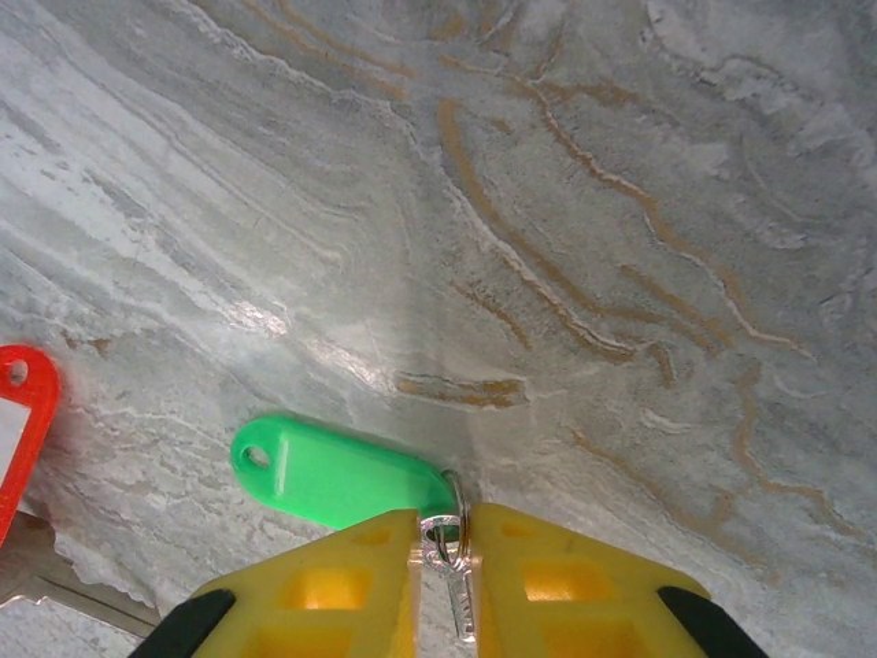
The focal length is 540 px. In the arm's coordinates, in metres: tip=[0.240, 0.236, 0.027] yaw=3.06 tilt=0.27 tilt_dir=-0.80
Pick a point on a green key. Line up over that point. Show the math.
Green key: pixel (329, 473)
Spot straight below the gripper: (457, 496)
Offset right in the image ≈ -0.026 m
Offset up in the image ≈ 0.002 m
Image right, in the arm's axes = (cos(yaw), sin(yaw)) = (cos(3.06), sin(3.06)) = (-0.997, 0.082)
Image up, in the arm's axes = (-sin(yaw), cos(yaw)) = (-0.082, -0.997)
Move = offset right * image right + offset up * image up = -0.026 * (-0.997, 0.082) + 0.002 * (-0.082, -0.997) = (0.026, -0.004) m
Goal = tip + move = (0.240, 0.236) + (0.026, -0.004) = (0.266, 0.232) m
Distance to move = sqrt(0.026^2 + (-0.004)^2) = 0.026 m
Already lined up (within 0.02 m)? 0.026 >= 0.02, so no
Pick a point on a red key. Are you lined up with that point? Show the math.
Red key: pixel (18, 411)
Spot straight below the gripper: (457, 496)
Offset right in the image ≈ -0.094 m
Offset up in the image ≈ 0.013 m
Image right, in the arm's axes = (cos(yaw), sin(yaw)) = (cos(3.06), sin(3.06)) = (-0.997, 0.082)
Image up, in the arm's axes = (-sin(yaw), cos(yaw)) = (-0.082, -0.997)
Move = offset right * image right + offset up * image up = -0.094 * (-0.997, 0.082) + 0.013 * (-0.082, -0.997) = (0.093, -0.021) m
Goal = tip + move = (0.240, 0.236) + (0.093, -0.021) = (0.333, 0.215) m
Distance to move = sqrt(0.093^2 + (-0.021)^2) = 0.095 m
Lined up (within 0.02 m)? 0.095 >= 0.02, so no
